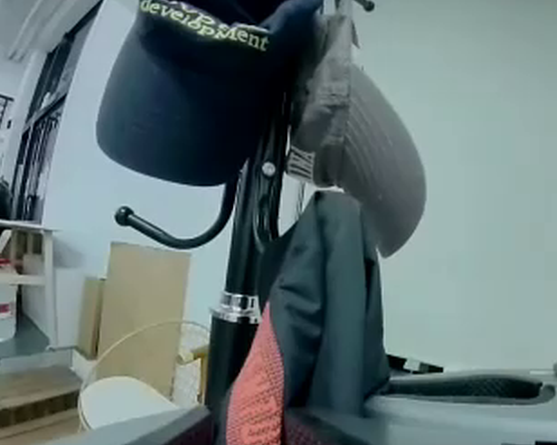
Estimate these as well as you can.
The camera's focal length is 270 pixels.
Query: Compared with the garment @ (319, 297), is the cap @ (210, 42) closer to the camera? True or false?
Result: false
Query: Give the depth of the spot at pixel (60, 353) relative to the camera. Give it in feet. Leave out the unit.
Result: 4.1
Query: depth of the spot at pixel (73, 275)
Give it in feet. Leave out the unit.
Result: 4.5
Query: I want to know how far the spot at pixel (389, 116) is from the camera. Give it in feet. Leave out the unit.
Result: 0.6
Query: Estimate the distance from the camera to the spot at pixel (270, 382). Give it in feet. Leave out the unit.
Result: 0.3
